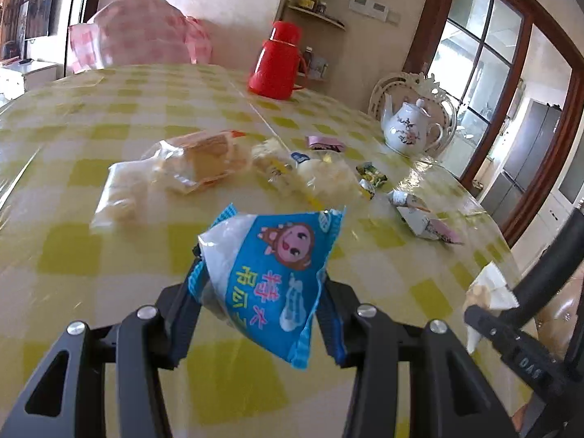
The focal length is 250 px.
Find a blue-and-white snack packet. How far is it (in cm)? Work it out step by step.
Location: (271, 276)
Edges: (203, 261), (321, 290)
Span in pixels = sqrt((321 - 203)^2 + (290 - 261)^2) = 122 px
Real span: about 4.5 cm
Distance from the camera = focal length * real span / span in pixels = 250 * 4.5 / 122 = 9.2 cm
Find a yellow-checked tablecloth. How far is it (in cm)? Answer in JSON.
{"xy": [54, 252], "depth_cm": 15.2}
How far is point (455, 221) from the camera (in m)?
0.405
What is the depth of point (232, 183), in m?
0.296
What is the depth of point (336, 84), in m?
1.399
